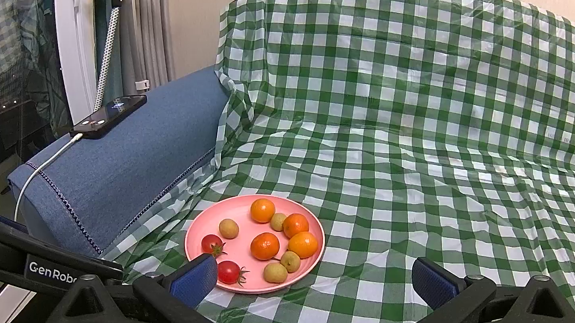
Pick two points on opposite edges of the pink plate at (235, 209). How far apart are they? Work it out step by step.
True span: about 19.6 cm
Opposite edges: (184, 243), (324, 243)
Apparent span = 324 - 184 = 140 px
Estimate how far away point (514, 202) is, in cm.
52.1
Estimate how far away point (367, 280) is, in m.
0.380
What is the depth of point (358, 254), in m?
0.421
